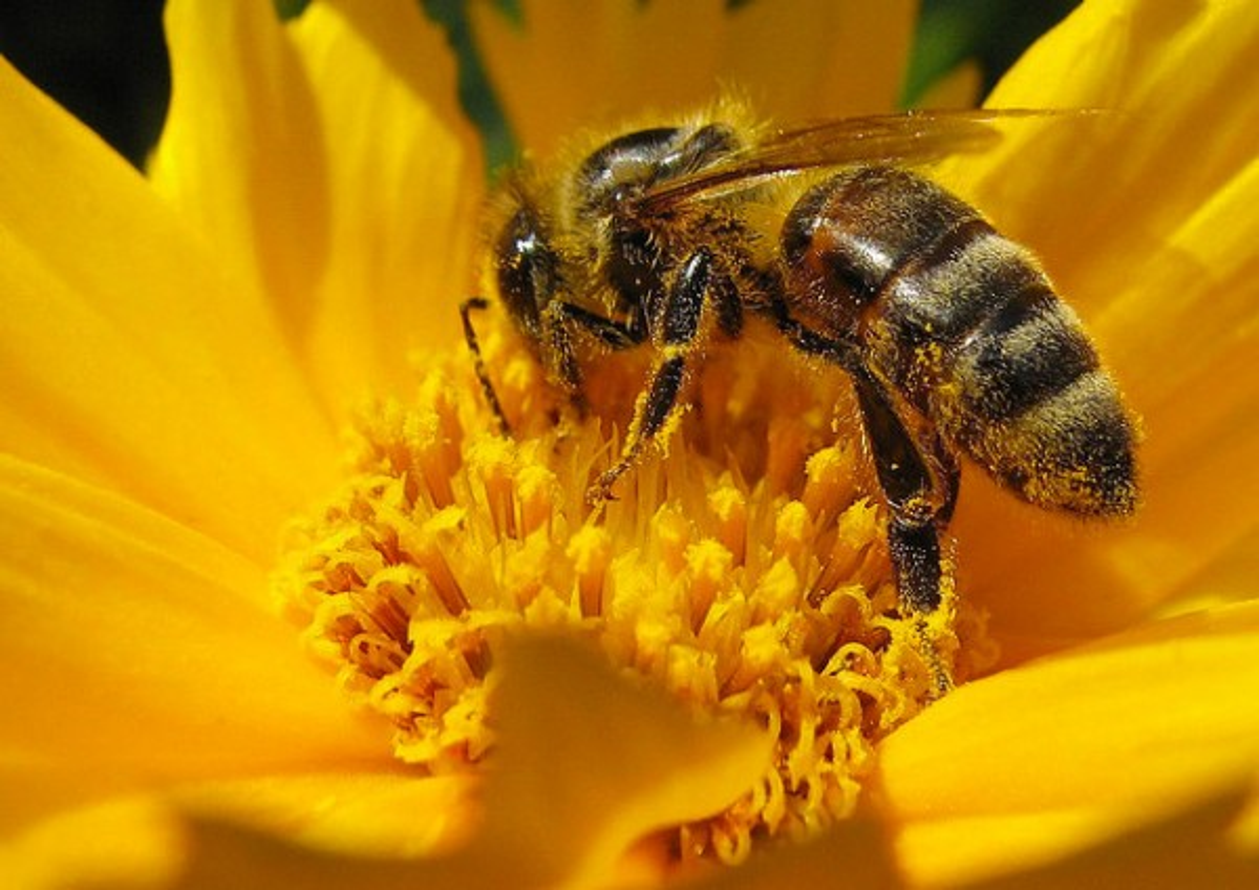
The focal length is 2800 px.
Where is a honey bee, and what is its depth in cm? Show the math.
Pixel: (827, 297)
Edge pixels: (506, 183), (1129, 429)
Apparent span = sqrt((1129 - 506)^2 + (429 - 183)^2) = 670 px
Physical span ≈ 1.3 cm
Distance = focal length * physical span / apparent span = 2800 * 1.3 / 670 = 5.4 cm
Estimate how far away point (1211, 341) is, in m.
0.058
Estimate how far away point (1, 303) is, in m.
0.056
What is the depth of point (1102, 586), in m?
0.057
